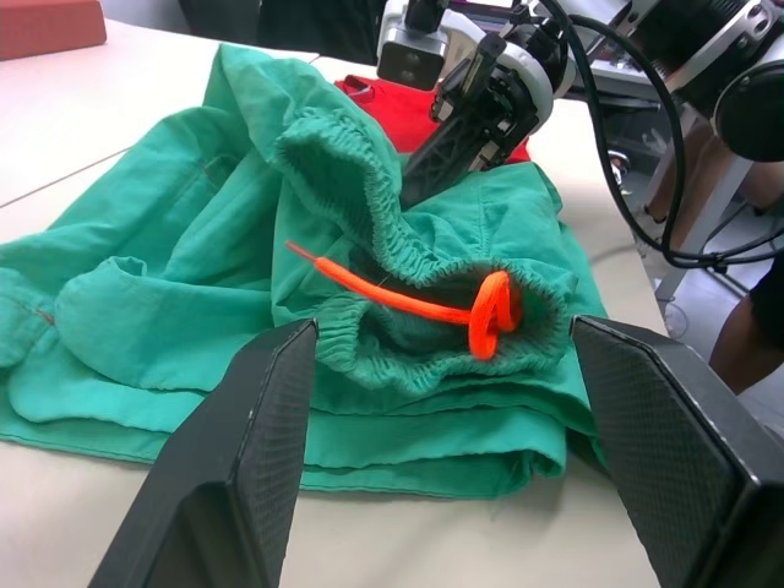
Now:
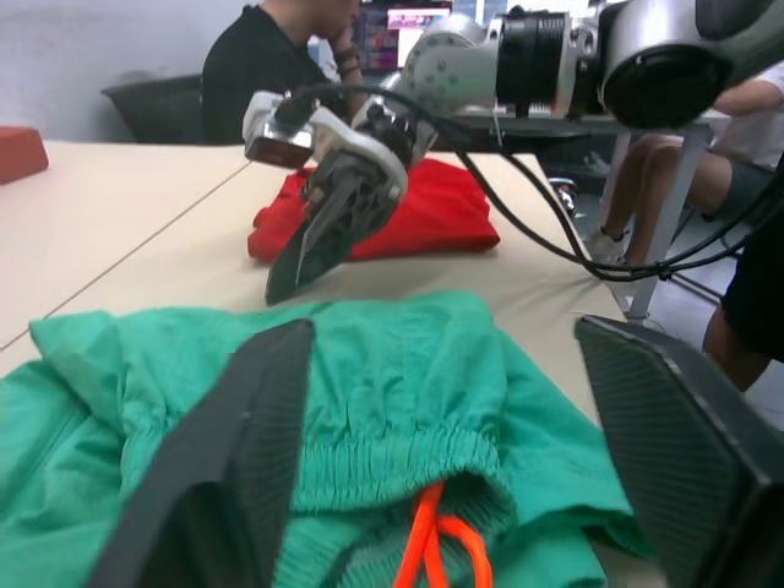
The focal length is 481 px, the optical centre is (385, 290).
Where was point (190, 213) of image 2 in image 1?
hidden
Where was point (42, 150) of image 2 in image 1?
[103, 24]
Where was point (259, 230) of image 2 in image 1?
hidden
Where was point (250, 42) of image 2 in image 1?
out of view
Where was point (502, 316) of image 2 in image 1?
hidden
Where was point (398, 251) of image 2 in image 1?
hidden
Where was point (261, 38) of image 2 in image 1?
out of view
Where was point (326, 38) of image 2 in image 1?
out of view
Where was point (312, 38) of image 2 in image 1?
out of view
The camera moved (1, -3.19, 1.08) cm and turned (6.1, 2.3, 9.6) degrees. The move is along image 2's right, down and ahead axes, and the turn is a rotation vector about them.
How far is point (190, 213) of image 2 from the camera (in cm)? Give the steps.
In image 1: hidden, so can't triangulate
Estimated depth ≈ 51.0 cm
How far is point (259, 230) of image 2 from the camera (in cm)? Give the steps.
In image 1: hidden, so can't triangulate
Estimated depth ≈ 42.4 cm
